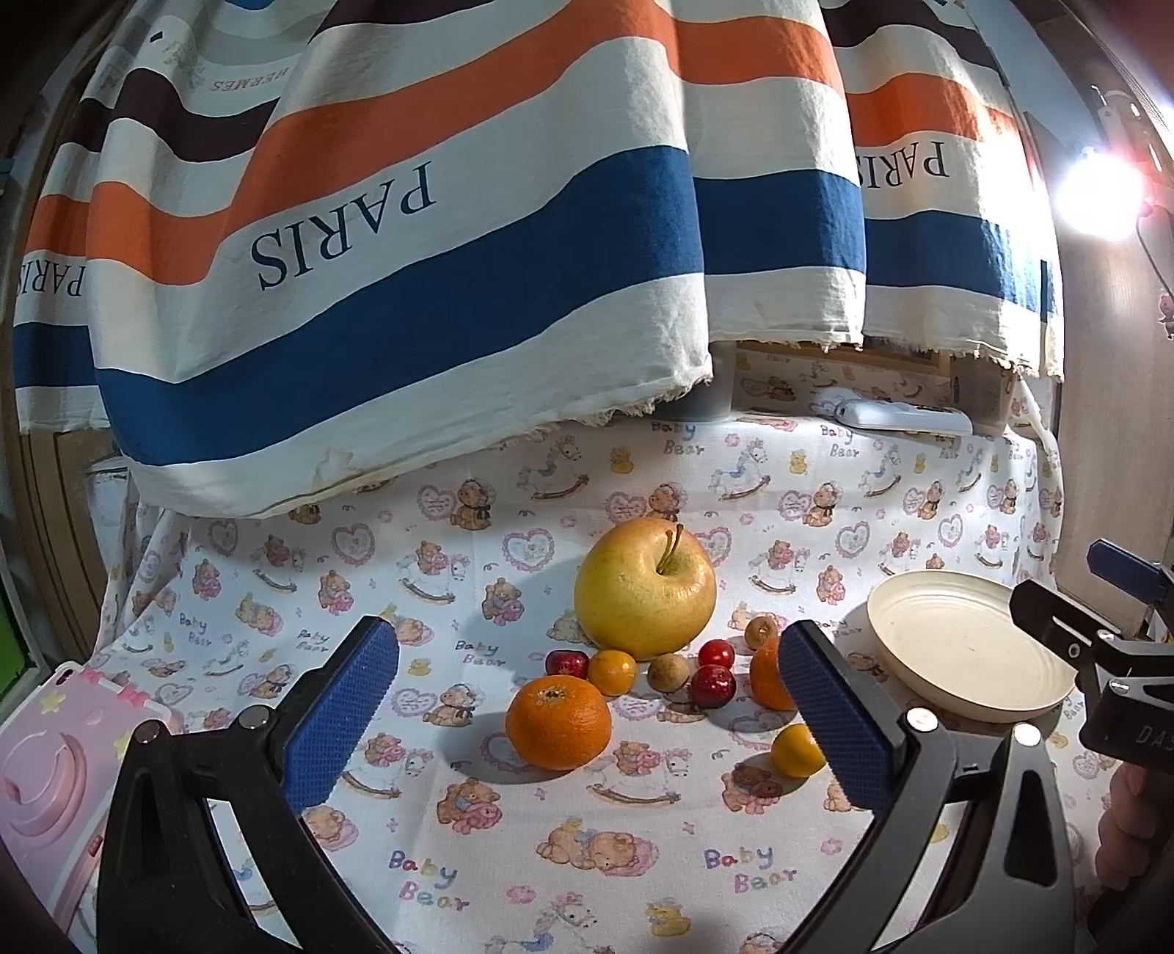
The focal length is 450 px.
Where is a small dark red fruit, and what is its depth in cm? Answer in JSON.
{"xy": [711, 687], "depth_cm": 22.7}
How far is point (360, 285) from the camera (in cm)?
21.2
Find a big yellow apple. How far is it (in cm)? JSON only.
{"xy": [646, 588], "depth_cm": 24.6}
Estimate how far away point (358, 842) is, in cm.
13.4
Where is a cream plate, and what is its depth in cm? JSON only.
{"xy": [947, 634], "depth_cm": 24.9}
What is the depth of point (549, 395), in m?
0.208
